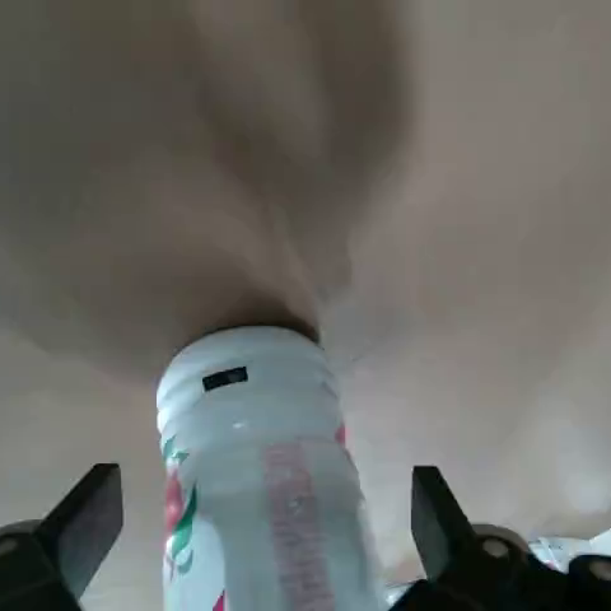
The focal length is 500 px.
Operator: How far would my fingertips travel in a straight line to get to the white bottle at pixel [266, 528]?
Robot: Roughly 0.030 m
